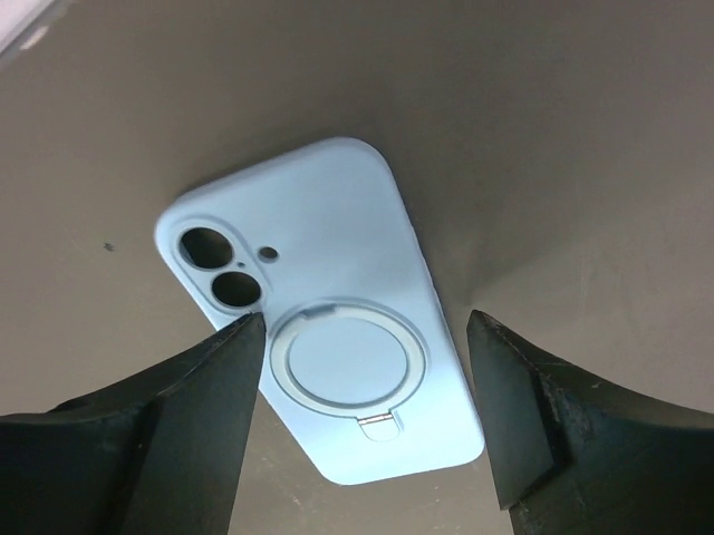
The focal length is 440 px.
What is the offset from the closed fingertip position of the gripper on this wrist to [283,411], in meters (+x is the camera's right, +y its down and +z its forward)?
(-0.032, 0.038, 0.023)

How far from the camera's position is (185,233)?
13.3 cm

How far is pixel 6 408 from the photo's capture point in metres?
0.197

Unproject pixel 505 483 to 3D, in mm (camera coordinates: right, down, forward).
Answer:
(36, 54, 109)

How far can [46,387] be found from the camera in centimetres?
18.8

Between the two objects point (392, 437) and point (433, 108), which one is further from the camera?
point (392, 437)

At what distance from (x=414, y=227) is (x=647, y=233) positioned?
0.075 m

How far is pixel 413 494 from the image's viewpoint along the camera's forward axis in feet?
0.735

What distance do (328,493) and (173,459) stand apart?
6.60 inches

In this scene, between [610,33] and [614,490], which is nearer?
[614,490]

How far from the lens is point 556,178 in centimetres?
12.9

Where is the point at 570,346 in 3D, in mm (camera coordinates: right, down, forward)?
(79, 30, 165)

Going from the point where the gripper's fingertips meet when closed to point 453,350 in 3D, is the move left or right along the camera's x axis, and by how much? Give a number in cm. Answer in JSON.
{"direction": "right", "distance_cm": 3.2}

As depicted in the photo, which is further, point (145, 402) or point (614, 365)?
point (614, 365)

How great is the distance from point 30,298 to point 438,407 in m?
0.160

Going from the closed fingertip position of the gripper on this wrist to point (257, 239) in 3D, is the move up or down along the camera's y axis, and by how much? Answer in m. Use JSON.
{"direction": "up", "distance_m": 0.028}

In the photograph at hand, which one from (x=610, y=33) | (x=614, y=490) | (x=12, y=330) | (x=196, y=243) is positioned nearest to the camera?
(x=614, y=490)

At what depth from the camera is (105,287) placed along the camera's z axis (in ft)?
0.514

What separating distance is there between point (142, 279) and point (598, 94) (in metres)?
0.155

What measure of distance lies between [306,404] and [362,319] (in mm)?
47

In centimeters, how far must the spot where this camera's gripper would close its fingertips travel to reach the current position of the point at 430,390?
4.0

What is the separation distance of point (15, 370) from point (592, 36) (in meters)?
0.241

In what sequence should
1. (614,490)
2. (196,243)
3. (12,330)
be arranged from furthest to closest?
(12,330)
(196,243)
(614,490)

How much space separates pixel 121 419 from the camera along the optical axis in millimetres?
65

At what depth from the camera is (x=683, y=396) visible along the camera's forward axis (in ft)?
0.588

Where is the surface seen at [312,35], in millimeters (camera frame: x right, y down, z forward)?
(-13, -60, 110)

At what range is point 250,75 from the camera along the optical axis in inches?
4.57
